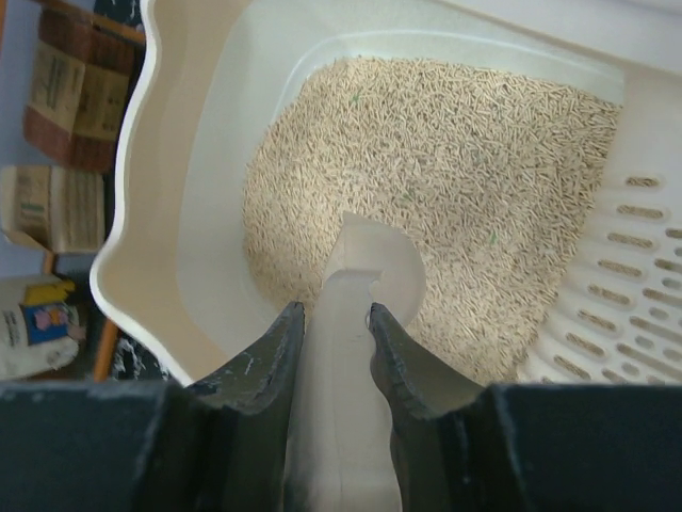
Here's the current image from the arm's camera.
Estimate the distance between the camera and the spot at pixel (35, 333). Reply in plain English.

Roughly 48.4 cm from the viewpoint.

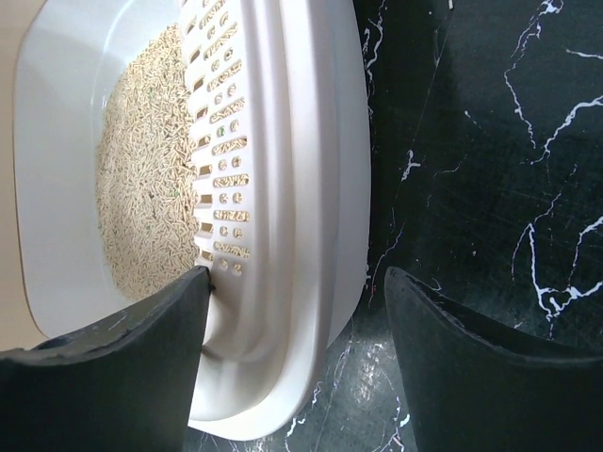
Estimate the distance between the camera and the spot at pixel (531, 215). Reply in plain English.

Roughly 15.6 cm from the viewpoint.

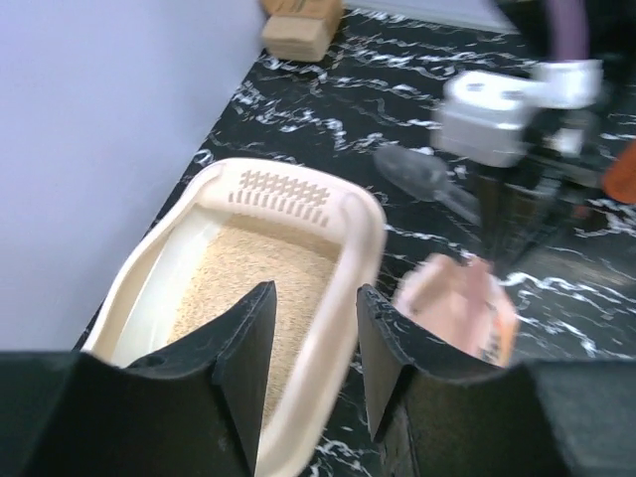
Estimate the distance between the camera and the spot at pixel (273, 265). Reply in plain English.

Roughly 53.7 cm from the viewpoint.

